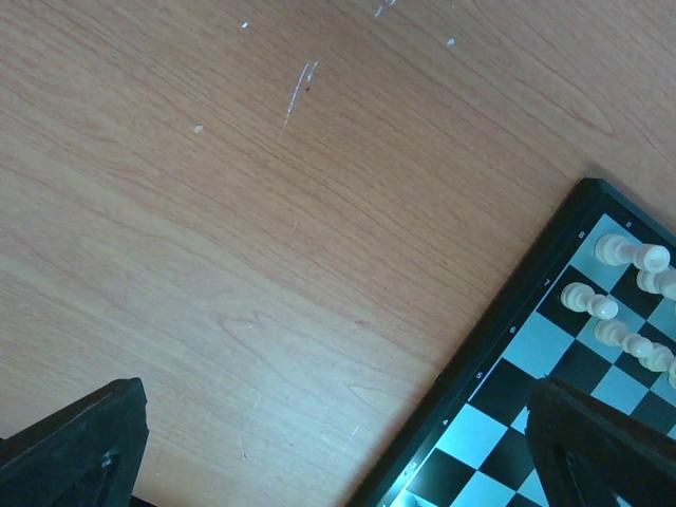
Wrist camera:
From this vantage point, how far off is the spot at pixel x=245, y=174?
Approximately 212 mm.
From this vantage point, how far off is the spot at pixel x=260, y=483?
Approximately 246 mm.
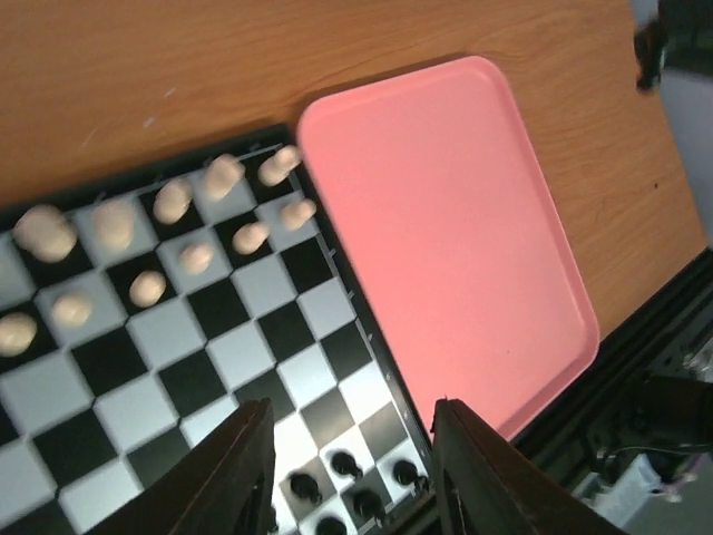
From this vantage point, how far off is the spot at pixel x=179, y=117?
Approximately 276 mm.
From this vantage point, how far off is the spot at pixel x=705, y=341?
Approximately 535 mm.
